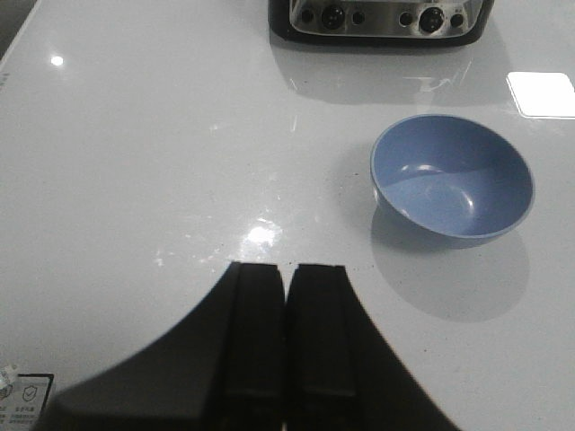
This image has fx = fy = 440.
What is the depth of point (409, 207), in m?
0.420
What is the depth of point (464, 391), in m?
0.324
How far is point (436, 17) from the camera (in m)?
0.521
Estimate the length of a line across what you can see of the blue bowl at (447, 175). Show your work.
Actual size ≈ 13.5 cm
Opposite edges: (380, 135), (520, 220)
Apparent size = √((520 - 380)² + (220 - 135)²) = 164 px
